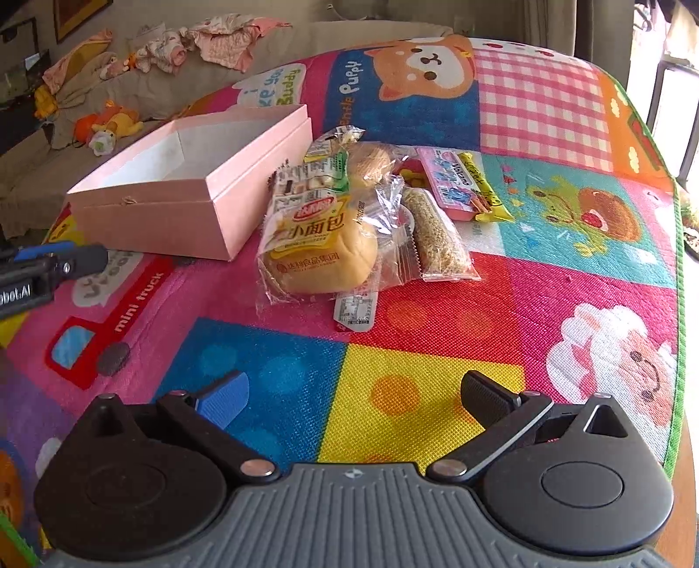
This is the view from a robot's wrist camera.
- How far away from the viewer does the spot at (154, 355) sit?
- Maybe 17.0 cm.
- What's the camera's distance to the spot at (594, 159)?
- 31.4 cm.
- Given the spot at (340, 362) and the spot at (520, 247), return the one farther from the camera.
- The spot at (520, 247) is deeper.
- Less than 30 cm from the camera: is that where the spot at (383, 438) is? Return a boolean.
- True
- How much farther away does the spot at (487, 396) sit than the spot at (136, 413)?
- 3.1 cm farther.
